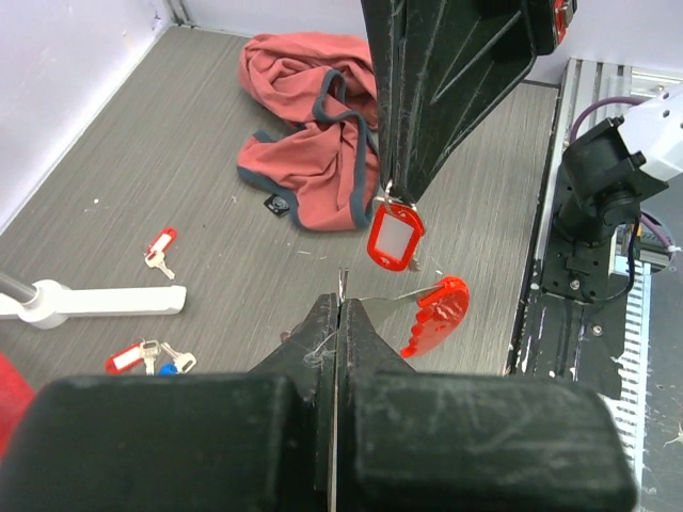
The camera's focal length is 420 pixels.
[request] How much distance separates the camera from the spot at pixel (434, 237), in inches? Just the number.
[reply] 21
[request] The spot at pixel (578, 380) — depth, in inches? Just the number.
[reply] 17
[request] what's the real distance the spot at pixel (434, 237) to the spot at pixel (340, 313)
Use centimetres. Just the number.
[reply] 42
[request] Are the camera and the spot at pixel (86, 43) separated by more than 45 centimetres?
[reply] Yes.
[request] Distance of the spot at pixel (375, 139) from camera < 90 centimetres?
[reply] Yes.
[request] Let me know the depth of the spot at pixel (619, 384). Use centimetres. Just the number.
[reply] 43
